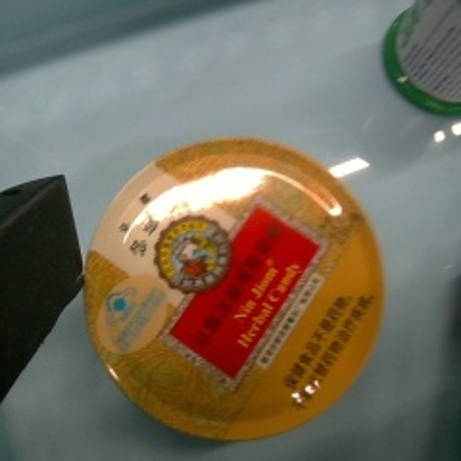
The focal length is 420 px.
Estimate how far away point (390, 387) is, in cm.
11.7
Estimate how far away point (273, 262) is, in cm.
9.8
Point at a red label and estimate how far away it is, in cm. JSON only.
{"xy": [223, 323], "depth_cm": 9.6}
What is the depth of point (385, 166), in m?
0.13
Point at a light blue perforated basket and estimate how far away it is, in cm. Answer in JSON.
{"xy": [10, 91], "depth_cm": 13.0}
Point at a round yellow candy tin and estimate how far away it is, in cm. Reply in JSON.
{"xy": [233, 269], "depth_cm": 9.7}
